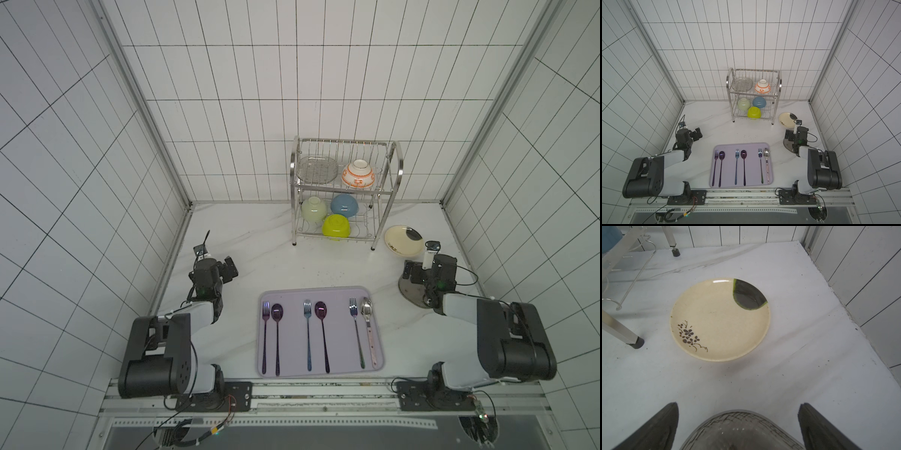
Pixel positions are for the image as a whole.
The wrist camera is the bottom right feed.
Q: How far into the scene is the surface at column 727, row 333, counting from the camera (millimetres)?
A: 191 millimetres.
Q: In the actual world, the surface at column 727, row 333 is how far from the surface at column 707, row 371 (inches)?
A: 2.3 inches.
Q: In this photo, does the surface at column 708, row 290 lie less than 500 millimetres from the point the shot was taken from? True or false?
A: True.
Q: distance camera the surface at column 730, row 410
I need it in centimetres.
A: 14.4 centimetres.
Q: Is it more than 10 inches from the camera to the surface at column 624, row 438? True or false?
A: False.
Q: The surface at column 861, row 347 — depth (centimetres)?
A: 21.0 centimetres.
